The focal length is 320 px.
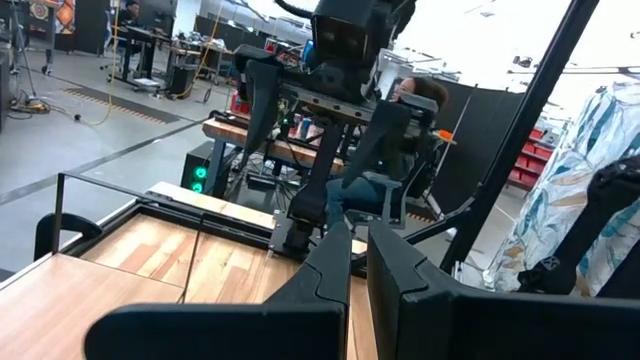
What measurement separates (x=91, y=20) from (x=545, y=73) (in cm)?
653.4

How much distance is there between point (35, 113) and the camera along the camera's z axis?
337.5cm

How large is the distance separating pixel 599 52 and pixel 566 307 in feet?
16.244

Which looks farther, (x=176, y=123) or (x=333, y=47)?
(x=176, y=123)

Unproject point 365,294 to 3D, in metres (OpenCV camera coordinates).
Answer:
(0.097, 0.249, 0.720)

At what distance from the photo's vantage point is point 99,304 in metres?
0.425

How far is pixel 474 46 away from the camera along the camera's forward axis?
14.953ft

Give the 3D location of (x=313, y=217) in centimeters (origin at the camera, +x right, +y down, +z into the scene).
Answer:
(-1.9, 7.7, 71.9)

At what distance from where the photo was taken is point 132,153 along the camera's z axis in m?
3.259

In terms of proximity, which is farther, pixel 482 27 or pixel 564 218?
pixel 482 27

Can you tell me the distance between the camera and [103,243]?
0.605 meters

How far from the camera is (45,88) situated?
4.150 meters

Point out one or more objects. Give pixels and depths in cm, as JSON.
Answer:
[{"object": "table", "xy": [240, 262], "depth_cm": 68.7}]

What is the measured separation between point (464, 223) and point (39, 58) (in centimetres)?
660.1

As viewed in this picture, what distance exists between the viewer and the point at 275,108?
28.2 centimetres

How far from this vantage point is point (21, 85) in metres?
3.636

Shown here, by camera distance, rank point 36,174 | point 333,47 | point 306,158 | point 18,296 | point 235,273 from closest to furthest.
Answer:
point 333,47
point 18,296
point 235,273
point 306,158
point 36,174

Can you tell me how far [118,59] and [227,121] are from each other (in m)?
4.751
